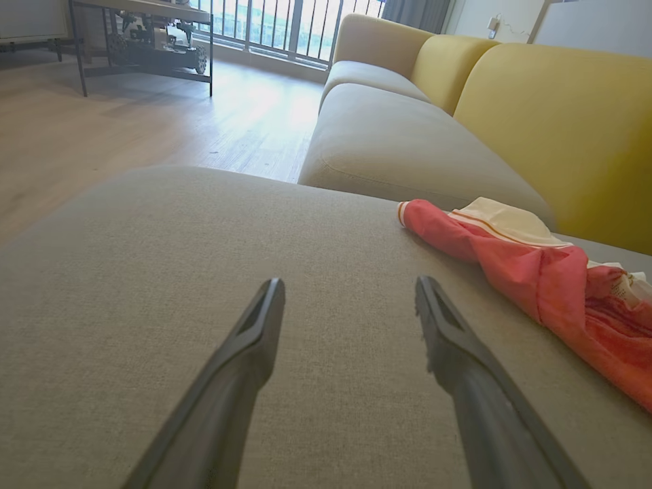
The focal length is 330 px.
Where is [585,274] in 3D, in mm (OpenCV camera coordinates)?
(223, 26, 267)

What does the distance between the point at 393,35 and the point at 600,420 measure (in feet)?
9.556

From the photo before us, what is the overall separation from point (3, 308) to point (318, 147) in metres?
0.629

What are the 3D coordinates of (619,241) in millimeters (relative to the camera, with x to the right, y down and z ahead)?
(631, -8, 662)

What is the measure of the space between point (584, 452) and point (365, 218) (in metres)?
0.298

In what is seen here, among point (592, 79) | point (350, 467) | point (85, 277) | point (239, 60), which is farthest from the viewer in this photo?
point (239, 60)

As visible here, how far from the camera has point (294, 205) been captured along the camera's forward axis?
0.409 meters

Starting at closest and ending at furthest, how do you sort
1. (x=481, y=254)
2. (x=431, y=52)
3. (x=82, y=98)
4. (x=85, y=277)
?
(x=85, y=277) < (x=481, y=254) < (x=82, y=98) < (x=431, y=52)

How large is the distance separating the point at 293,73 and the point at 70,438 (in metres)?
3.972

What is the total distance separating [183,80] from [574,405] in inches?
111.33

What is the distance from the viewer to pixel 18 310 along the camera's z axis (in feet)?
0.751

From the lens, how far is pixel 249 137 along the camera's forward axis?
5.672 feet

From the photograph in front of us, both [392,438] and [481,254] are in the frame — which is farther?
[481,254]

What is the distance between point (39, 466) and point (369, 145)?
2.310 feet

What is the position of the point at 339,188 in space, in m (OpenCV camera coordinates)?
(0.028, -0.111, 0.666)

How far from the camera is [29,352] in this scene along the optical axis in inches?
7.99

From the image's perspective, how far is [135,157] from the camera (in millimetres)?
1306

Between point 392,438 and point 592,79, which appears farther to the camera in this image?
point 592,79

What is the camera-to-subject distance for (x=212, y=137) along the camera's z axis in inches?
64.00

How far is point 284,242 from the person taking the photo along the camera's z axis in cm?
33.1

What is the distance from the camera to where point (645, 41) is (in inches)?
37.01

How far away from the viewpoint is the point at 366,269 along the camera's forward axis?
310 millimetres

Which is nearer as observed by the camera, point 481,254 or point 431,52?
point 481,254
